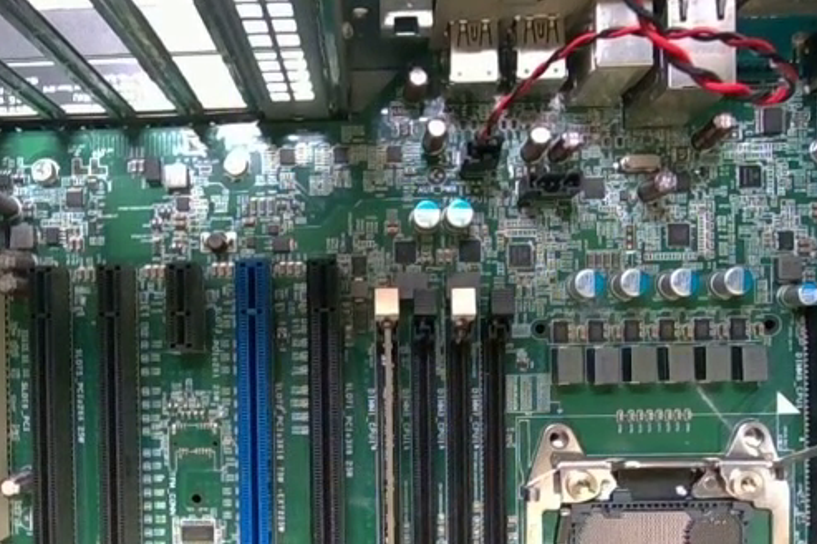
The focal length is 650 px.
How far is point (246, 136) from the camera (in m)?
0.20
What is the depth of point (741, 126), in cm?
18.8
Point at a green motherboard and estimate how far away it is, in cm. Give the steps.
Location: (464, 355)
Endpoints: (7, 424), (805, 414)
Size in the image = √((805 − 7)² + (424 − 414)²) = 798 px
Actual size ≈ 23.7 cm
Depth = focal length × actual size / size in the image = 650 × 23.7 / 798 = 19.3 cm
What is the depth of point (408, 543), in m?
0.19
